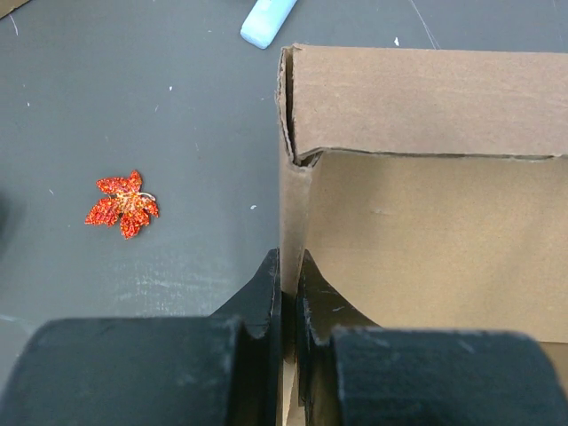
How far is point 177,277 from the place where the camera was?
23.6cm

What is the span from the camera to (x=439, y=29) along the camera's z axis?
0.252 m

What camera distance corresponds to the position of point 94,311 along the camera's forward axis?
0.768 feet

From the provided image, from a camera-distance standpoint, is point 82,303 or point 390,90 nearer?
point 390,90

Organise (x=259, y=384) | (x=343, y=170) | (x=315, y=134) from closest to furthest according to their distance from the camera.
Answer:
1. (x=259, y=384)
2. (x=315, y=134)
3. (x=343, y=170)

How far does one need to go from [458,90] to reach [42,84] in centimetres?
28.5

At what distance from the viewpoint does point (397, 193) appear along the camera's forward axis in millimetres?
159

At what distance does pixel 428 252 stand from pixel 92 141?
0.772 ft

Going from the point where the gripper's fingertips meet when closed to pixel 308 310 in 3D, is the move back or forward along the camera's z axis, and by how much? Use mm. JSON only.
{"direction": "back", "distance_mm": 66}

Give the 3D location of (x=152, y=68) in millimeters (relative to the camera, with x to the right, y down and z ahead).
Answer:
(-100, -106, 252)

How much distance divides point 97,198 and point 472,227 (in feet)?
0.782

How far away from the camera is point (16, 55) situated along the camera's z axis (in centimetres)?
25.5

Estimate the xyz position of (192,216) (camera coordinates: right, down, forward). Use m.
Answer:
(-0.067, 0.002, 0.240)

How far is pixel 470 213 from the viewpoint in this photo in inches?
6.59

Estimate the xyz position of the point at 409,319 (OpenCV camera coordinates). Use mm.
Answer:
(76, 66, 217)

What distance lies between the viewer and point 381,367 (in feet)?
0.102

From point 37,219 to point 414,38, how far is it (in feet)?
0.985

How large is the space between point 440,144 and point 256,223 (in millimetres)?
172

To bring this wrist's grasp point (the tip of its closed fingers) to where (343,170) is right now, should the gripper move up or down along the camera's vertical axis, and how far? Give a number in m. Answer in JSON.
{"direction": "up", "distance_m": 0.038}

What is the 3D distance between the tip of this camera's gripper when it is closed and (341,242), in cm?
3.7

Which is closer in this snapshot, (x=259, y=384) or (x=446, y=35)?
(x=259, y=384)

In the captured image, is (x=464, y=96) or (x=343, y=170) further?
(x=343, y=170)

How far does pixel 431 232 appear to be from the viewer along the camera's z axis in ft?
0.571

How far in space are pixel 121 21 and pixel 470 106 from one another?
0.882 ft

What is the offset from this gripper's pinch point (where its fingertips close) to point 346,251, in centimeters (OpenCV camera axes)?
(2.9, 0.0, 3.1)

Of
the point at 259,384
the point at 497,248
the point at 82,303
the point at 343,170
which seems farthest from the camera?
the point at 82,303

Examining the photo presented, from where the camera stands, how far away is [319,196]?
158 millimetres
